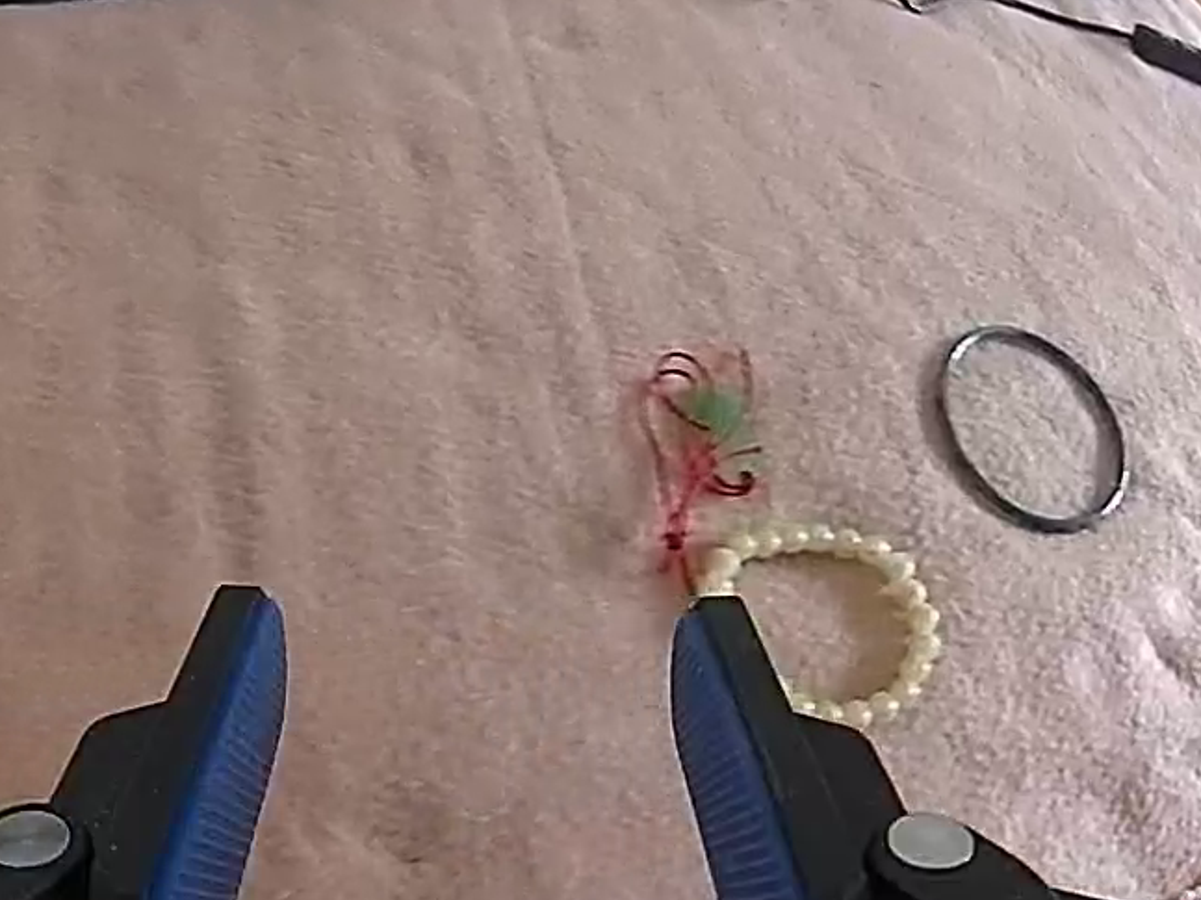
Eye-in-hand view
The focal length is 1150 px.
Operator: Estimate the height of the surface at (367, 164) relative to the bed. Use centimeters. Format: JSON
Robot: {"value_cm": 0}
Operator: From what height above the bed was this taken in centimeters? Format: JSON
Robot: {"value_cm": 23}
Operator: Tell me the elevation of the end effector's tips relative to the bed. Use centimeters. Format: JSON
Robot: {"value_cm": 11}
